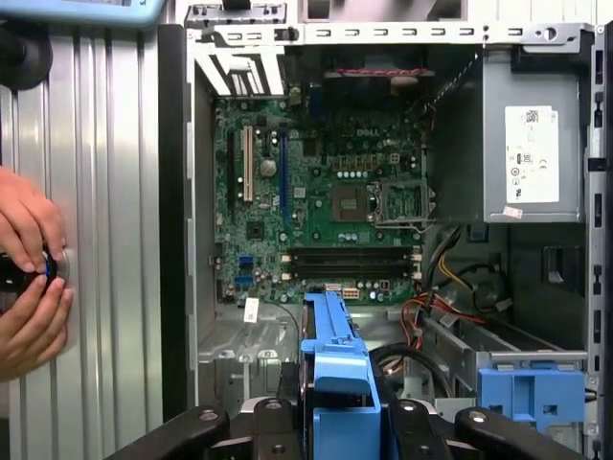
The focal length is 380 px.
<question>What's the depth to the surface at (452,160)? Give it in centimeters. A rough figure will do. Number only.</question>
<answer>37</answer>
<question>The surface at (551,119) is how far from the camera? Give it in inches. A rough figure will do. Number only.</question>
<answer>12</answer>
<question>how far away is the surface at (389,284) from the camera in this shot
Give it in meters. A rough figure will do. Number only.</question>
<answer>0.44</answer>
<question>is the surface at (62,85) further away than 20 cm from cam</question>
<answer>yes</answer>
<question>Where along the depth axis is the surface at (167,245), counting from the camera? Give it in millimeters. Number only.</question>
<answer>294</answer>
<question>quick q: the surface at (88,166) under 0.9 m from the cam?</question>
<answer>yes</answer>
